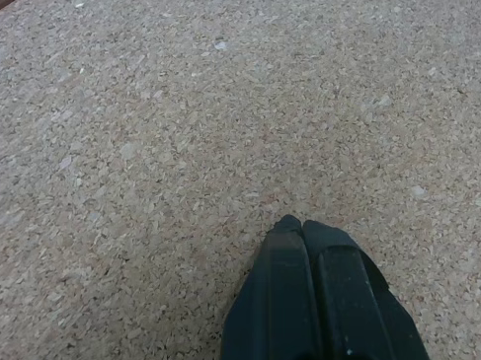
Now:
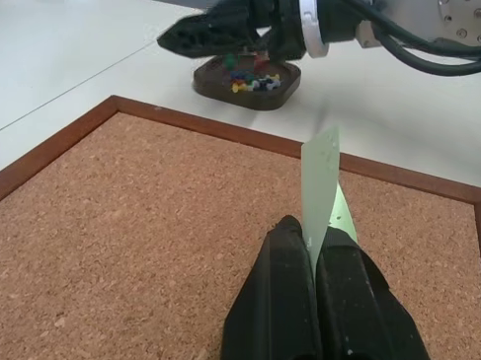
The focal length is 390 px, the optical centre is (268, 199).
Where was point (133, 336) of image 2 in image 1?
[303, 71]
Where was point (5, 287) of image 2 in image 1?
[157, 5]
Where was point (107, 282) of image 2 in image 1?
[267, 16]
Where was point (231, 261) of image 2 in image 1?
[409, 17]
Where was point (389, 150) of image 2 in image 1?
out of view
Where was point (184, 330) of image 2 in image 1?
[360, 74]
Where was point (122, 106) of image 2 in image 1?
out of view
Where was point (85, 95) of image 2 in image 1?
out of view
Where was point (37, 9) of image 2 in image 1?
out of view
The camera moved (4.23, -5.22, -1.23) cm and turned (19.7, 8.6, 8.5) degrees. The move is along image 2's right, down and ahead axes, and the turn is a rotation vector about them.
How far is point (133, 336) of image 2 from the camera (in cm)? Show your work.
Same point in image 1: (303, 71)
Lens distortion: small
With the camera's turn undone = (303, 71) rotated by (-19.7, -8.6, -8.5) degrees = (235, 210)
Disparity in y = 210 - 336 = -126 px
Pixels from centre = 210 - 199 = 11 px
Depth = (focal length × move down - pixels from centre × move ahead) / disparity = (390 × (-5.22) - 11 × (-1.23)) / (-126) = (-2035.8 - (-13.53)) / (-126) = -2022.27 / (-126) = 16.0 cm
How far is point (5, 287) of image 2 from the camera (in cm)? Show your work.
Same point in image 1: (157, 5)
Lens distortion: small
With the camera's turn undone = (157, 5) rotated by (-19.7, -8.6, -8.5) degrees = (87, 168)
Disparity in y = 168 - 287 = -119 px
Pixels from centre = 168 - 199 = -31 px
Depth = (focal length × move down - pixels from centre × move ahead) / disparity = (390 × (-5.22) - (-31) × (-1.23)) / (-119) = (-2035.8 - 38.13) / (-119) = -2073.93 / (-119) = 17.4 cm
